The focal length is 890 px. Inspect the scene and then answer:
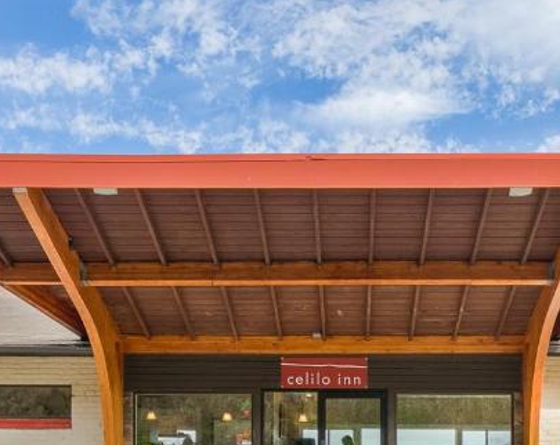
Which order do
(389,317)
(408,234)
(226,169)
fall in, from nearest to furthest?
(226,169) < (408,234) < (389,317)

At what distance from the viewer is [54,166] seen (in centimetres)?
914

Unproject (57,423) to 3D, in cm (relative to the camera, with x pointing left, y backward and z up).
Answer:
(349, -1377, -315)

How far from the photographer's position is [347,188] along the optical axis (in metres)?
9.13

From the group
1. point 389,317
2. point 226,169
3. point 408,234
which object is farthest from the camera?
point 389,317

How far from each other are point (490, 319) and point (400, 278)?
2.57m

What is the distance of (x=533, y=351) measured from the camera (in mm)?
12823

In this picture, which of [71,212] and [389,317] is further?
[389,317]

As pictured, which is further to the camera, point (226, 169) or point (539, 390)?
point (539, 390)

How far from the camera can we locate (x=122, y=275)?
1157cm

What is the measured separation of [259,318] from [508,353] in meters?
3.95

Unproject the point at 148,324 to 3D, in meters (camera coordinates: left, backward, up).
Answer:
(1.98, -13.46, -1.54)

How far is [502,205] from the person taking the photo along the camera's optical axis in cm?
1023

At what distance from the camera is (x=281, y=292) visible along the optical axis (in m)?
12.6

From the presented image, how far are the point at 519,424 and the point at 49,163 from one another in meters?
8.39

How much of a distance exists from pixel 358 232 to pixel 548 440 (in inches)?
205

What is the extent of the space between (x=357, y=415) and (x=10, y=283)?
569cm

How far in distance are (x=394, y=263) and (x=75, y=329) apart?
525 cm

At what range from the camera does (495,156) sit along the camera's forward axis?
8951mm

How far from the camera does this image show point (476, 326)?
13491 mm

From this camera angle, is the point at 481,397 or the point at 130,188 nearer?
the point at 130,188

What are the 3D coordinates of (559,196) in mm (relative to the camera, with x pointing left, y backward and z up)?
(-3103, -9987, 272)

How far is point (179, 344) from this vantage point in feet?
45.4
